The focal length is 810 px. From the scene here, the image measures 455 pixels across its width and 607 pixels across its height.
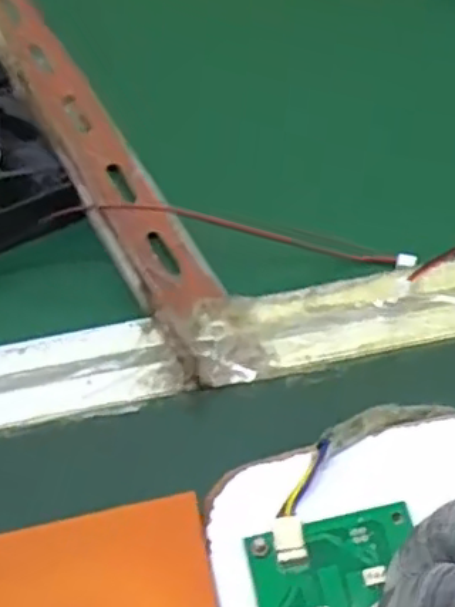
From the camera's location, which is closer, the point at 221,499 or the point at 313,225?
the point at 221,499

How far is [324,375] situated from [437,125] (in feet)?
0.807

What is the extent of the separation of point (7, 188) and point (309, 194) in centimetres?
18.7

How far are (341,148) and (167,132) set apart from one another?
4.51 inches

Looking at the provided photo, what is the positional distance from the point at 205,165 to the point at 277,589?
280 millimetres

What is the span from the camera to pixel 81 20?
50.4 cm

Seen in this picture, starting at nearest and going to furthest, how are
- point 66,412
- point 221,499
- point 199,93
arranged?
point 221,499
point 66,412
point 199,93

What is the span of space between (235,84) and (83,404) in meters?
0.241

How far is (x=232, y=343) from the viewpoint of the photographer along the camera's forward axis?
36.8 centimetres

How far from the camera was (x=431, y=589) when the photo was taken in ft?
0.764

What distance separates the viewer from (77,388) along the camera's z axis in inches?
14.35

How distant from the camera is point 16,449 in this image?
354 mm

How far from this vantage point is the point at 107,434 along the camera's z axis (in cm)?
36.7

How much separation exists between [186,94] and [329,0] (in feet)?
0.383

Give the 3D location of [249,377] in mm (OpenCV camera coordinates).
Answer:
(10, 33, 360)

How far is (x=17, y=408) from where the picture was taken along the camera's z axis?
364 millimetres

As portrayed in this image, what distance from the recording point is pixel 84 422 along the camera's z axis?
1.185ft

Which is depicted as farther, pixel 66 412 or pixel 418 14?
pixel 418 14

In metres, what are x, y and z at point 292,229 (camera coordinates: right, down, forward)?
(0.041, -0.045, 0.516)

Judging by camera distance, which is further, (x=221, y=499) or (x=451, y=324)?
(x=451, y=324)

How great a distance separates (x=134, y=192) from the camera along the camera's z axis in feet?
1.401

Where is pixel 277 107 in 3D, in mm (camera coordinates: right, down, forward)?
(32, -119, 519)

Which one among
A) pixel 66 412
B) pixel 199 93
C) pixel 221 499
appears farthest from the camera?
pixel 199 93
